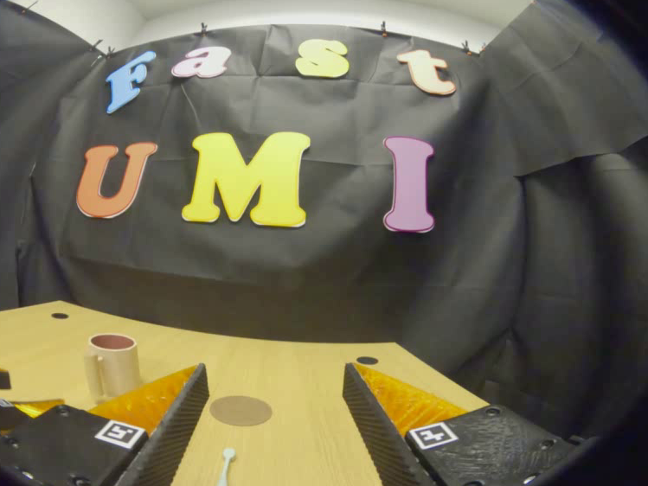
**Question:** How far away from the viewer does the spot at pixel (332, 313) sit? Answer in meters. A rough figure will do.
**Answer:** ~0.72 meters

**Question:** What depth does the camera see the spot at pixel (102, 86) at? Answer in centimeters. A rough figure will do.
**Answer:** ~74 centimeters

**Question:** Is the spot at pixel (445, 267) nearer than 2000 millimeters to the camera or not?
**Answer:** yes

